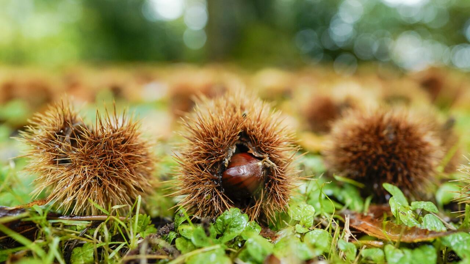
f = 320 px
Q: Estimate the camera's range to the open chestnut burr seen at 235,158. In centimetres, please. Digits only.
A: 14.7
Q: Work out how far the open chestnut burr seen at 235,158 is from the spiky chestnut burr seen at 88,160. In centimetres, please. Digits only.
A: 6.6
Q: The brown chestnut nut seen at 242,176 is less than 34 centimetres from camera, true?
A: yes
Q: Is the spiky chestnut burr seen at 88,160 farther from the camera than the point at 373,179?
A: no
Q: At what distance from the camera does the brown leaf on ground seen at 389,227 appear, in centimetres? Digits only.
A: 14.8
Q: If I'm looking through this camera, how far away is the point at 433,168, in centimetres? Digits only.
A: 18.0
Q: Work out how far the point at 422,183 is from the camera's viewpoint. In centimetres, please. Digits only.
A: 17.8
Q: Please tell me the depth of the point at 89,172 as seen from the camera. In centimetres, please. Digits only.
A: 14.4
